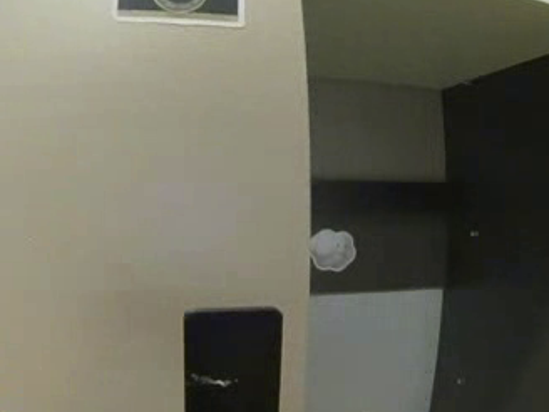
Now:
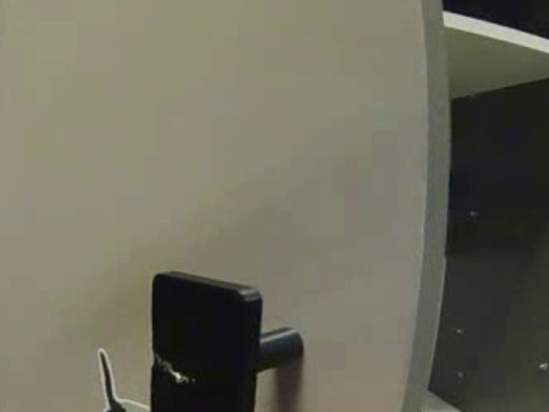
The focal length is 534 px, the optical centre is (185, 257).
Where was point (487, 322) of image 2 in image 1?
[497, 373]
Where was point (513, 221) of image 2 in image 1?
[528, 244]
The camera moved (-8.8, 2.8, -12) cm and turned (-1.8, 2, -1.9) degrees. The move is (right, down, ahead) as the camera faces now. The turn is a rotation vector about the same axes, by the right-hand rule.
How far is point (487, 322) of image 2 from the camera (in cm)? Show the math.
Same point in image 1: (497, 373)
Lens distortion: too large to triangulate
Depth by eye ≈ 54.4 cm
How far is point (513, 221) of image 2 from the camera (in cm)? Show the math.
Same point in image 1: (528, 244)
Lens distortion: too large to triangulate
Depth by eye ≈ 50.1 cm
